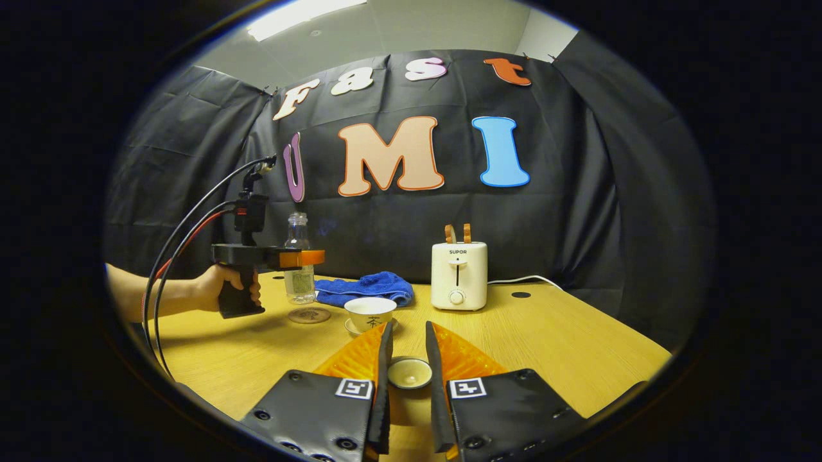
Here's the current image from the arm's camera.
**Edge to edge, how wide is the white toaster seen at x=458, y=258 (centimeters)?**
12.4 centimeters

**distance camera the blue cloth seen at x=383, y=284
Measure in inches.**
20.8 inches

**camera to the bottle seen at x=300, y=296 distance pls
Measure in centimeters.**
34.8 centimeters

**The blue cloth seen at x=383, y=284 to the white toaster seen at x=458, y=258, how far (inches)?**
8.9 inches

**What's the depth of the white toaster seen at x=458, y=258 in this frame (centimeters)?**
41.7 centimeters

